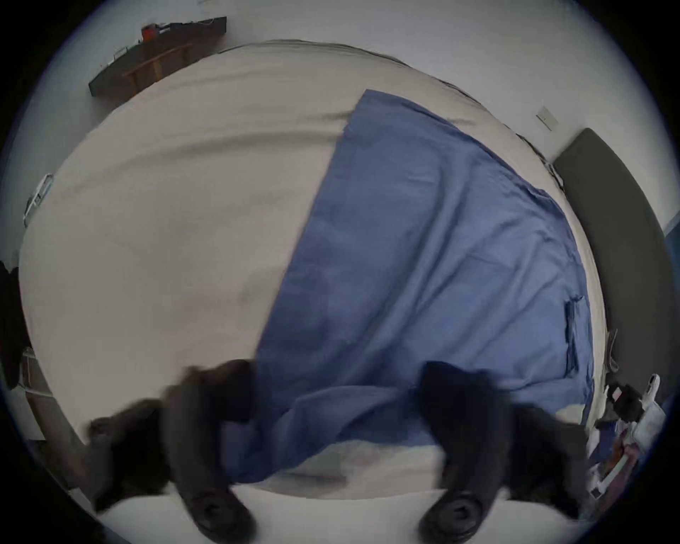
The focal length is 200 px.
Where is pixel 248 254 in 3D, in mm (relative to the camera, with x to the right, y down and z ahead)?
(-57, -12, 117)

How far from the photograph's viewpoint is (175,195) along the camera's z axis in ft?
0.39

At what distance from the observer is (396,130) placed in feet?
0.71

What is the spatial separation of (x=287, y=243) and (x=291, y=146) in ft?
0.35

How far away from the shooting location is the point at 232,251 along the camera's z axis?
115 millimetres

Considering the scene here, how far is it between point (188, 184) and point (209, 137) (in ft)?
0.25

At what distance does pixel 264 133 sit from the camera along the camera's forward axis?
16.3cm

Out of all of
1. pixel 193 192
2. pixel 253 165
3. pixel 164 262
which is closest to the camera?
pixel 164 262

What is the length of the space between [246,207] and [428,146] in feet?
0.79

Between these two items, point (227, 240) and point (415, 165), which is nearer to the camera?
point (227, 240)

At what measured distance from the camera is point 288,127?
0.571 ft

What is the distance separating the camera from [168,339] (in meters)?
0.09

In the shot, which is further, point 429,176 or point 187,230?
point 429,176

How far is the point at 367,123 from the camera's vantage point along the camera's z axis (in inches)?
8.21

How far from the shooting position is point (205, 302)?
0.10 meters

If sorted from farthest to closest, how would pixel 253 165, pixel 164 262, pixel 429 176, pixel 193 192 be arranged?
pixel 429 176 → pixel 253 165 → pixel 193 192 → pixel 164 262

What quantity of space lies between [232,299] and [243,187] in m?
0.09

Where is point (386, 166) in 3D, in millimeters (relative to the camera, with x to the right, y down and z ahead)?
(46, -106, 180)

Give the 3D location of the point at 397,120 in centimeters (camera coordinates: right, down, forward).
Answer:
(8.5, -22.3, 23.4)

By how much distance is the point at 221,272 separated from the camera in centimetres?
10.9

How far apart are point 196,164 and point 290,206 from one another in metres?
0.11

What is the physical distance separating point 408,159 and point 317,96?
0.17m

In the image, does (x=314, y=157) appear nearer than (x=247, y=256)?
No
